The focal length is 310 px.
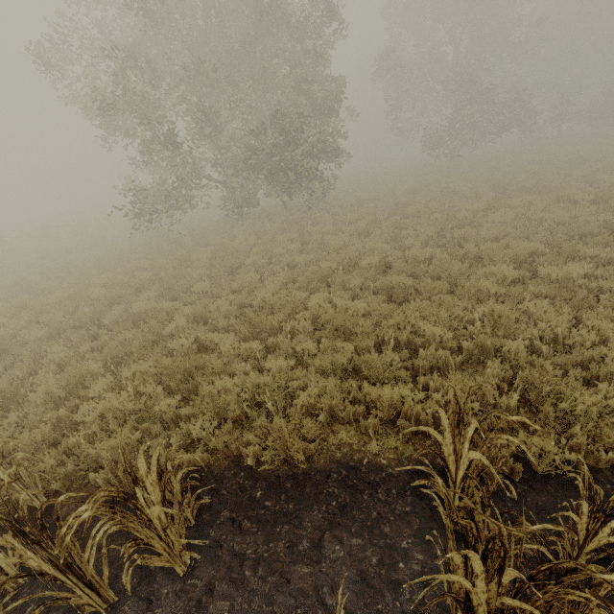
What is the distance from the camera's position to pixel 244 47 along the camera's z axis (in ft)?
48.1

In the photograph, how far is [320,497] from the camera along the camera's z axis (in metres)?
3.72

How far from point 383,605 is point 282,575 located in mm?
992

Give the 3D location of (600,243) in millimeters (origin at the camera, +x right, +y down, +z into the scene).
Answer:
(7645, -1664, 8008)

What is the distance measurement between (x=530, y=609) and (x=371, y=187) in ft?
85.3

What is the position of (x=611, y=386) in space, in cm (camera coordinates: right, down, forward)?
(405, 105, 408)

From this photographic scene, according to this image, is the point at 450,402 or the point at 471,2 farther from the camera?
the point at 471,2

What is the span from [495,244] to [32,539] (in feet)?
34.9

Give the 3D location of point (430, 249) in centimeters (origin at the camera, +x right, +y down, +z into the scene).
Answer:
(387, -179, 962)

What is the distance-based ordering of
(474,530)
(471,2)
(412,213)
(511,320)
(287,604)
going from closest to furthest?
(474,530) → (287,604) → (511,320) → (412,213) → (471,2)

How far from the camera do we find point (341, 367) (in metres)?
5.11

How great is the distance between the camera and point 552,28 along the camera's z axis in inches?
1191

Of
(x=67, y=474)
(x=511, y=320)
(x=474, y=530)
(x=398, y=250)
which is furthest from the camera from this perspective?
(x=398, y=250)

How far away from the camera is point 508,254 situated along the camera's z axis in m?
8.54

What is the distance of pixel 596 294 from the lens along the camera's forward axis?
6.43 metres

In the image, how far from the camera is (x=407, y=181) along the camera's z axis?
81.7 ft

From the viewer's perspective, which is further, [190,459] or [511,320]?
[511,320]

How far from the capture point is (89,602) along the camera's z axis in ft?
9.39

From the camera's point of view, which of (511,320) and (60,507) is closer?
(60,507)

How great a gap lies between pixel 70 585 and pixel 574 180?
69.6 feet

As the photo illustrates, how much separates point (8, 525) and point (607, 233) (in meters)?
12.8

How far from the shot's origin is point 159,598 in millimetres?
3098
